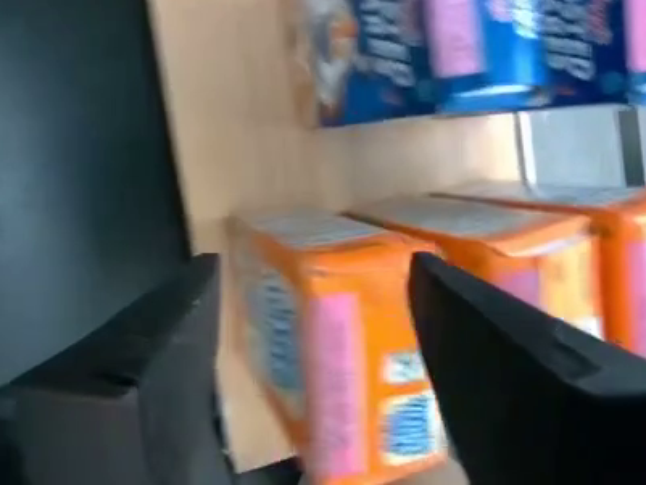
vertical distance from gripper axis to the blue box at <418, 44> (end-effector frame)?
[1] up by 4 cm
[2] down by 4 cm
[1] up by 4 cm
wrist view, fingers at the orange box at <332, 350>, up or down?
[1] down
[2] up
[1] down
How far should I advance the hand so its fingertips are level with the orange box at <332, 350> in centimeters?
3 cm
Does the blue box at <418, 44> appear on the right-hand side relative to the gripper?
[1] No
[2] Yes
[2] Yes
